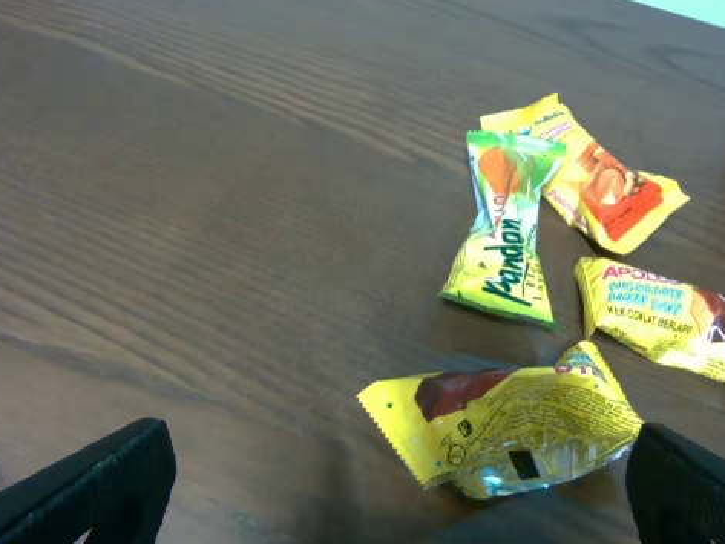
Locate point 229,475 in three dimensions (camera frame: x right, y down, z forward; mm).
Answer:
(-51, 79, 195)

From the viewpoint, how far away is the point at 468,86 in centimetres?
36.7

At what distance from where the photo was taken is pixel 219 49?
36.8 centimetres

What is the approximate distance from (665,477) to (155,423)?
9.0 centimetres

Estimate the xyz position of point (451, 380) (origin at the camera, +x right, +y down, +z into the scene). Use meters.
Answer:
(0.035, 0.043, 0.193)

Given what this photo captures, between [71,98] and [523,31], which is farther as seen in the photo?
[523,31]

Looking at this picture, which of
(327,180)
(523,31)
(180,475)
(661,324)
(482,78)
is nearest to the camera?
(180,475)

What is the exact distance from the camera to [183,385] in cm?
21.5

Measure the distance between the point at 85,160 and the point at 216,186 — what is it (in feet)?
0.251

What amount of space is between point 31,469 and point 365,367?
0.132 metres

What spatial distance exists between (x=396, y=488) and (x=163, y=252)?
0.522 feet

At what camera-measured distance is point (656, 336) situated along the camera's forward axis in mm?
227

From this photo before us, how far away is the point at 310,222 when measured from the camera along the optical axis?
0.901 feet

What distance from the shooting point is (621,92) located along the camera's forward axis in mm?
382

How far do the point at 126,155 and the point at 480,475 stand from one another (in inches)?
10.06

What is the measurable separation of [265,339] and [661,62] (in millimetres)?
419

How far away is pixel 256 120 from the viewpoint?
1.061 ft

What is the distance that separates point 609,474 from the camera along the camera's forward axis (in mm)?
203

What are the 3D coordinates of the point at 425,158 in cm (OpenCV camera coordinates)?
(4.0, -7.2, 31.4)

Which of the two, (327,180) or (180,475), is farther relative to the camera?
(327,180)

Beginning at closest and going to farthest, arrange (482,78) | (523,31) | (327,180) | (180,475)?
(180,475) < (327,180) < (482,78) < (523,31)

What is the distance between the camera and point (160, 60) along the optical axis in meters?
0.354

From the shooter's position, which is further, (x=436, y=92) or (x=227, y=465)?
(x=436, y=92)
